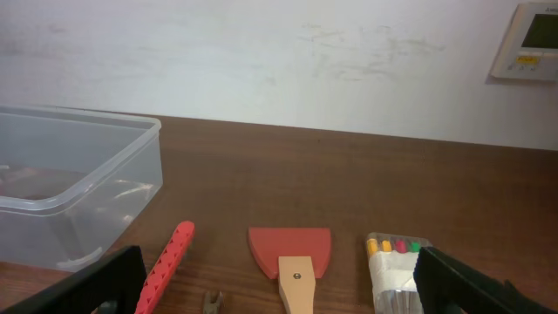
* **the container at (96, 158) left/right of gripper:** Left.
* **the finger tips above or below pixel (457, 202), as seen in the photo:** Below.
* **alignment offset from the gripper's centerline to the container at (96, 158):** 25 cm left, 9 cm down.
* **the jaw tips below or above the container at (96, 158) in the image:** Below.
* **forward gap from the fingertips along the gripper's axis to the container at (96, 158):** 28 cm.
